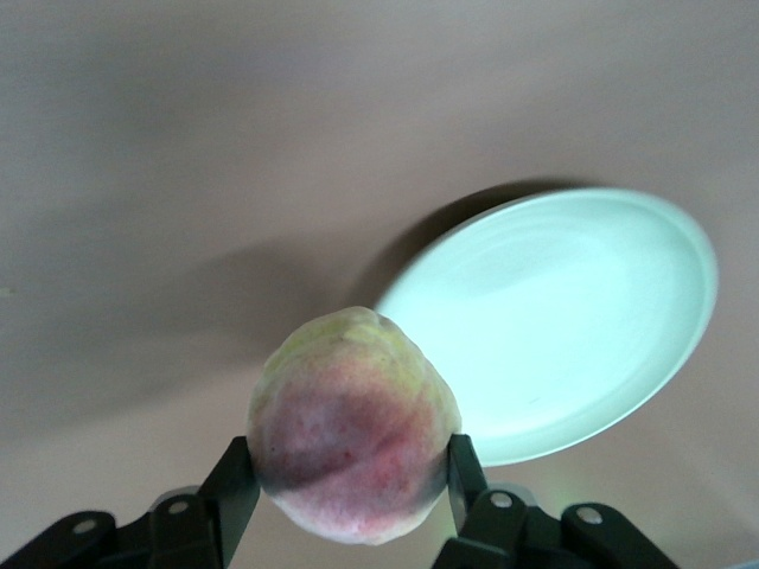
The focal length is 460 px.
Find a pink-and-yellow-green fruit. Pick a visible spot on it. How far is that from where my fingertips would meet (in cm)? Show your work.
Where the fingertips would meet: pixel (352, 453), depth ≈ 16.4 cm
Pink-and-yellow-green fruit: pixel (354, 417), depth ≈ 12.6 cm
Forward = object depth - fingertip depth = 12.6 - 16.4 = -3.8 cm
Right of the fingertips ≈ 0.3 cm
Down from the fingertips ≈ -2.4 cm
Total distance = √(forward² + right² + down²) = √((-3.8)² + 0.3² + (-2.4)²) = 4.5 cm
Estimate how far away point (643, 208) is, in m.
0.247
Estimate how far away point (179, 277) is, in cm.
24.6
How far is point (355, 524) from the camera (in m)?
0.126
